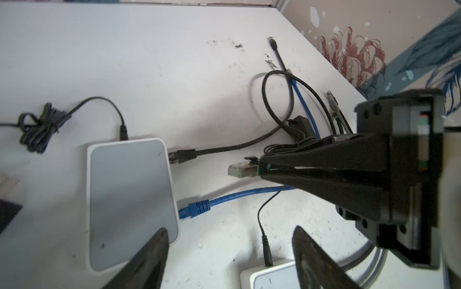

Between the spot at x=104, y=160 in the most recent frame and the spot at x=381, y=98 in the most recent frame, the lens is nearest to the spot at x=381, y=98 in the most recent frame.
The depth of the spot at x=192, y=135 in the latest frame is 22.7 centimeters.
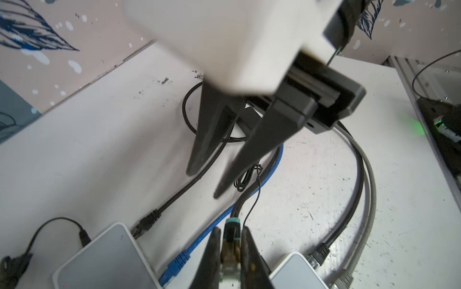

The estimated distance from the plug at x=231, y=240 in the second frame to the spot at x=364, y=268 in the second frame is 21.6 centimeters.
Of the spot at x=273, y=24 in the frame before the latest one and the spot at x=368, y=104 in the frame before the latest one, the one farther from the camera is the spot at x=273, y=24 in the frame before the latest one.
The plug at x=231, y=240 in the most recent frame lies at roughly 8.1 centimeters from the camera.
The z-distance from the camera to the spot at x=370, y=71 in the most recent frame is 46.1 centimeters.
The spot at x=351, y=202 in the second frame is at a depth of 23.8 centimeters.
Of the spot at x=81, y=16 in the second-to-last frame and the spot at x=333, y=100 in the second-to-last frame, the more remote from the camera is the spot at x=333, y=100 in the second-to-last frame.
